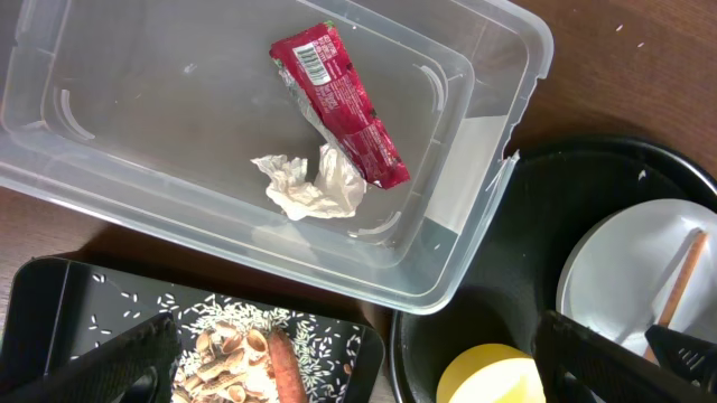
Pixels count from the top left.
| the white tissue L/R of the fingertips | Left. |
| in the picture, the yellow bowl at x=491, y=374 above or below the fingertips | Below. |
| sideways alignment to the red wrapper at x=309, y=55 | 37 millimeters left. |
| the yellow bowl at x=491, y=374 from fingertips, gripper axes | 111 millimeters right, 190 millimeters down and 138 millimeters forward. |
